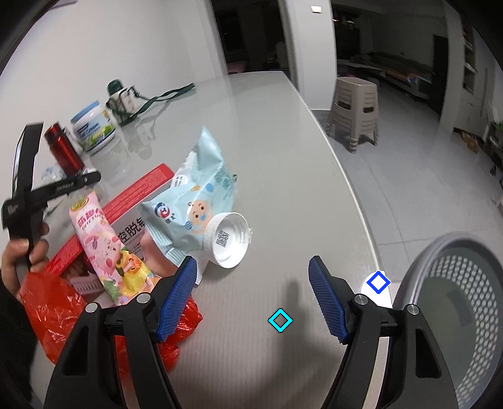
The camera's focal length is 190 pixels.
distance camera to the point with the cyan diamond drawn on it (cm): 11.5
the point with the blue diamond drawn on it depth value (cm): 11.6
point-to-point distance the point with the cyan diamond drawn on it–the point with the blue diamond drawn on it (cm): 7.8
